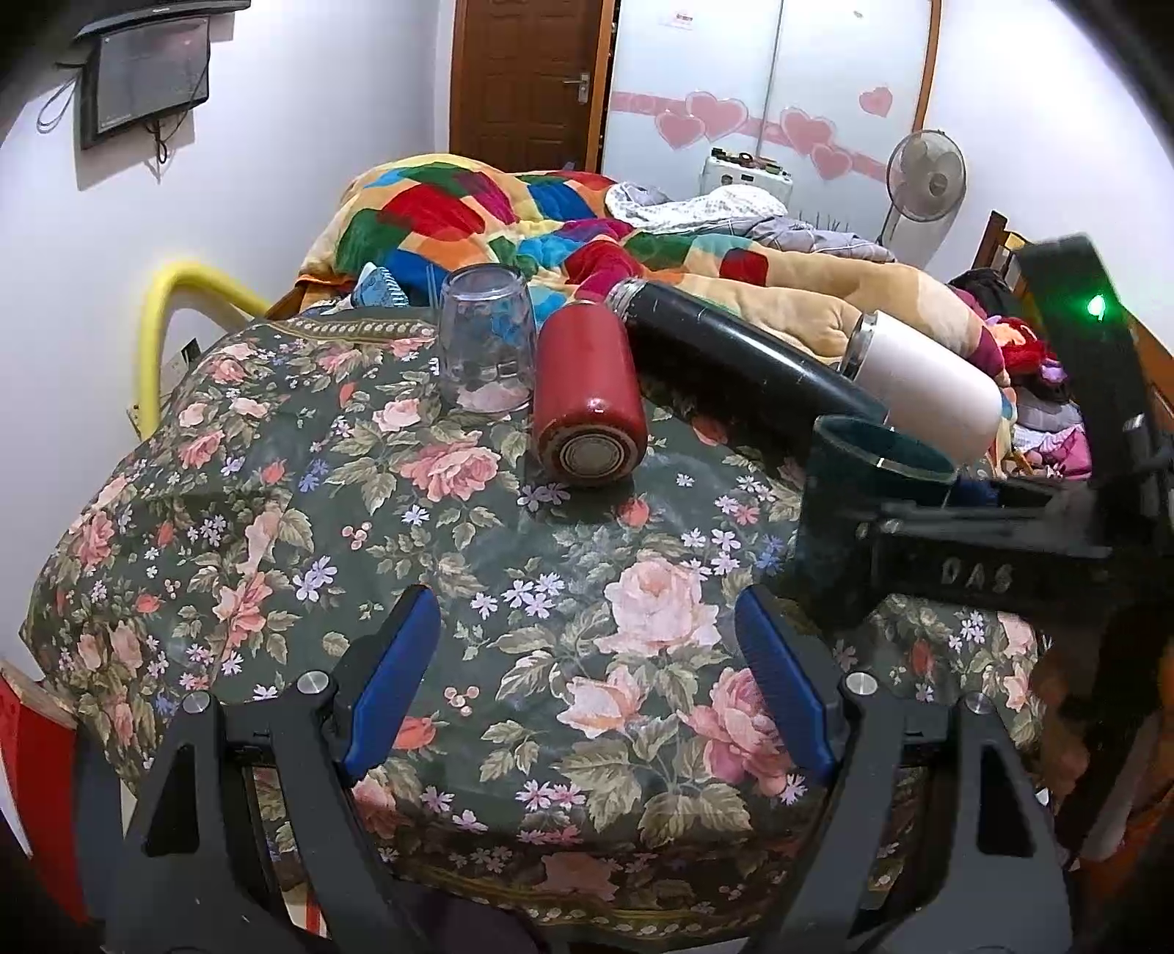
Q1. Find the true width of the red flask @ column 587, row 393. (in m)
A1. ~0.057 meters

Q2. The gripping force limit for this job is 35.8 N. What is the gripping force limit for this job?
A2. 35.8 N

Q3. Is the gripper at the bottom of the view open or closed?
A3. It is open.

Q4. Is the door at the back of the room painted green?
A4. No, the door is brown.

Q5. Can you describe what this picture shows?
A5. A gripper with blue pads faces a table with a floral cloth holding cups and bottles, with a second gripper at the right and a colourful patchwork blanket behind.

